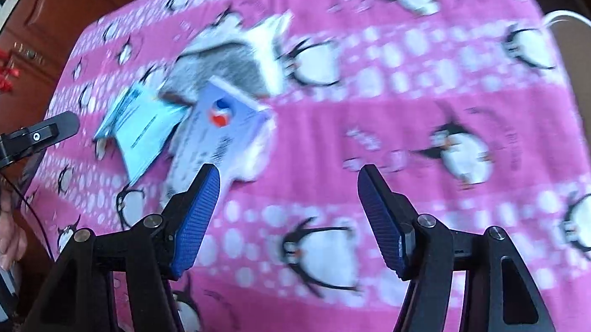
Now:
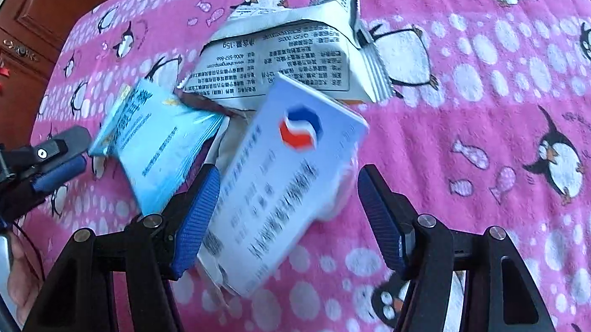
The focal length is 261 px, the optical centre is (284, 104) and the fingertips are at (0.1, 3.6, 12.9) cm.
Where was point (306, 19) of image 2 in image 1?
[236, 40]
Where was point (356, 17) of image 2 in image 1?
[279, 36]
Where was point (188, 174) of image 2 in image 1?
[162, 148]
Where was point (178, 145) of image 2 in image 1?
[157, 128]
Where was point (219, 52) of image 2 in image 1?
[185, 63]
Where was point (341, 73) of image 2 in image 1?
[256, 76]
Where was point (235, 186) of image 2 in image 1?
[184, 154]
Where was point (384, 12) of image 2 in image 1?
[311, 30]
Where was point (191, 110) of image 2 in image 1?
[169, 104]
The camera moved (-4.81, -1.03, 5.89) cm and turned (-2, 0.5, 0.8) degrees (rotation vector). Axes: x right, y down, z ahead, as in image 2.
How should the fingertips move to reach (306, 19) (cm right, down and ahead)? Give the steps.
In image 1: (236, 40)
Lens distortion: small
Without the rotation = (236, 40) rotated by (2, -0.5, -0.8) degrees = (232, 31)
Shift in x = 232 − 306 = -74 px
Pixels from centre = 232 − 284 = -52 px
Depth = (focal length × move right − pixels from centre × move ahead) / shift = (261 × (-4.81) − (-52) × 5.89) / (-74) = (-1255.41 − (-306.28)) / (-74) = -949.13 / (-74) = 12.8 cm
Right of the camera ≈ 1.1 cm
Down from the camera ≈ -4.4 cm
Offset = (right, down, depth) − fingertips = (1.1, -4.4, 12.8) − (0.1, 3.6, 12.9) = (1.0, -8.0, -0.1) cm
Would closing now pinch that exact spot? no
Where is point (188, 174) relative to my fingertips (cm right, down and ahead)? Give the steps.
In image 1: (162, 148)
Lens distortion: noticeable, but triangulation still works here
Without the rotation = (162, 148) rotated by (2, -0.5, -0.8) degrees = (160, 141)
Shift in y = 141 − 174 = -33 px
Pixels from centre = 141 − 104 = 37 px
Depth = (focal length × move down − pixels from centre × move ahead) / shift = (261 × (-1.03) − 37 × 5.89) / (-33) = (-268.83 − 217.93) / (-33) = -486.76 / (-33) = 14.8 cm
Right of the camera ≈ -5.9 cm
Down from the camera ≈ 4.3 cm
Offset = (right, down, depth) − fingertips = (-5.9, 4.3, 14.8) − (0.1, 3.6, 12.9) = (-6.0, 0.7, 1.9) cm
Would closing now pinch that exact spot? no
